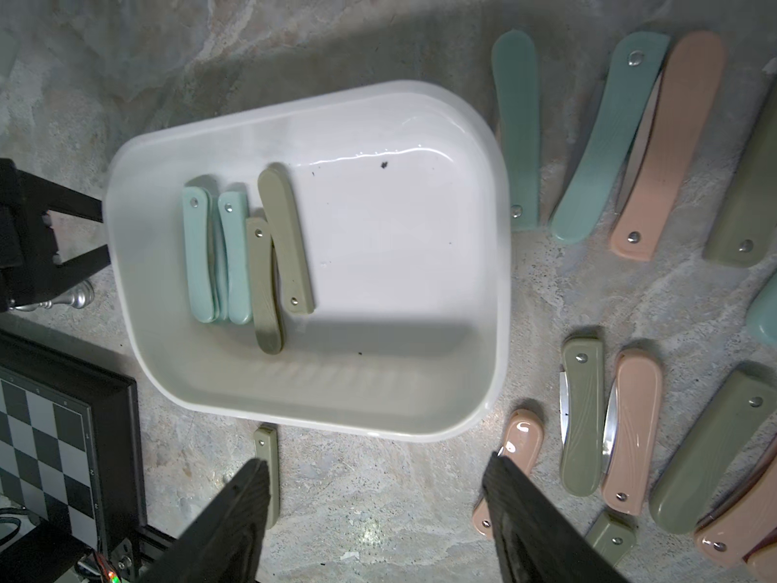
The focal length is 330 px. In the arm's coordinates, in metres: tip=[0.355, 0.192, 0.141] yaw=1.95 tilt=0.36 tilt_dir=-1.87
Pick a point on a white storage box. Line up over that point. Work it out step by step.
White storage box: pixel (376, 252)
Going straight down, the gripper lands at: (429, 320)
Offset right in the picture: about -0.038 m
Offset up in the picture: about 0.041 m
Picture right, in the arm's axes = (cos(yaw), sin(yaw)) = (cos(1.95), sin(1.95)) = (-0.370, 0.929)
Picture up, in the arm's axes = (-sin(yaw), cos(yaw)) = (-0.929, -0.370)
Move = offset right * picture right + offset up * picture up = -0.038 * (-0.370, 0.929) + 0.041 * (-0.929, -0.370) = (-0.024, -0.050) m
Goal = tip + move = (0.355, 0.192) + (-0.024, -0.050) = (0.331, 0.142) m
Distance to move = sqrt((-0.024)^2 + (-0.050)^2) = 0.055 m
Lined up before the move (within 0.02 m)? 0.055 >= 0.02, so no
